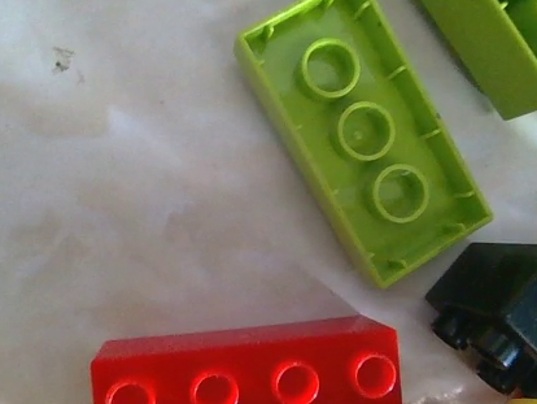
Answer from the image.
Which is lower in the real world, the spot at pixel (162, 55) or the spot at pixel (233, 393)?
spot at pixel (162, 55)
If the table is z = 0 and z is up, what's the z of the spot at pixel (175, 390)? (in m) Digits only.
0.02
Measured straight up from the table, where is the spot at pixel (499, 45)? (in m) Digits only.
0.02
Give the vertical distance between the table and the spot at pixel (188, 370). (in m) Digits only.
0.02
